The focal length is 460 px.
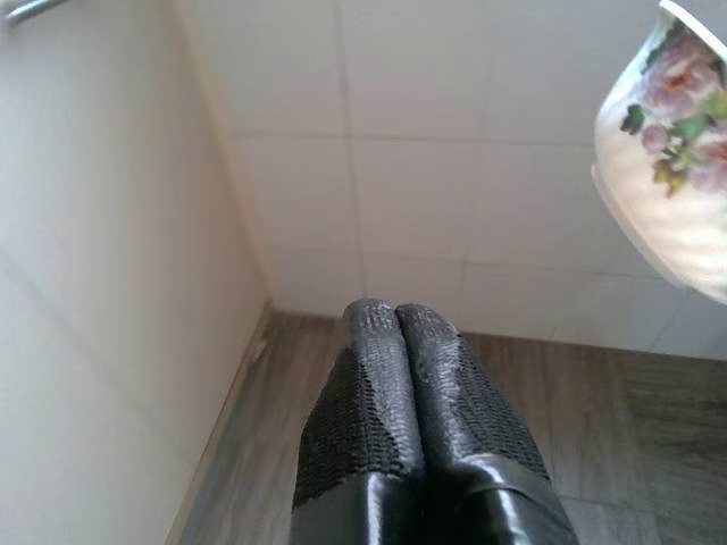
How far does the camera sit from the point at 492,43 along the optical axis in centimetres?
58.6

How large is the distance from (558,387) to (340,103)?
668 mm

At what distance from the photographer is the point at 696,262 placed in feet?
0.65

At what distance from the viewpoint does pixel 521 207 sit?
76.7cm

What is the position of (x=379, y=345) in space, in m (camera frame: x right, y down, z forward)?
(0.002, 0.011, 0.071)

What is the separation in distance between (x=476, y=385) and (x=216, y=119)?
30.02 inches

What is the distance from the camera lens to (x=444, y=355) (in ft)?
0.23

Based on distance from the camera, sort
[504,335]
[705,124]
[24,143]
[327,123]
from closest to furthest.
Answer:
1. [705,124]
2. [24,143]
3. [327,123]
4. [504,335]

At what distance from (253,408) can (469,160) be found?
0.59 m

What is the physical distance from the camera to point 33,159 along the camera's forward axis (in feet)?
1.50

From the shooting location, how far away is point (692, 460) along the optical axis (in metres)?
0.83

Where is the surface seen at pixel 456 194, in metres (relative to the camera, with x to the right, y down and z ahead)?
(0.147, -0.126, 0.771)

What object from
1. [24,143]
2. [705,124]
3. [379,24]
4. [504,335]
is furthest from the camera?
[504,335]

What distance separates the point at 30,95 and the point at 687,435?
1.11 meters

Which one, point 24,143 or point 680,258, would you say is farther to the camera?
point 24,143

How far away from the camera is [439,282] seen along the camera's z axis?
36.35 inches

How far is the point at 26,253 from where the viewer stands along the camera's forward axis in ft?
1.54

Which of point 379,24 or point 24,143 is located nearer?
point 24,143

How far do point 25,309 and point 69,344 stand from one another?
8.7 centimetres

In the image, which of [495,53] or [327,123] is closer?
[495,53]

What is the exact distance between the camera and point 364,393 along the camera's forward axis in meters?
0.06

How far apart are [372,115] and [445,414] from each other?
0.67m

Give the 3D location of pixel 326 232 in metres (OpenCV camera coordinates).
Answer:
(-0.076, -0.072, 0.869)
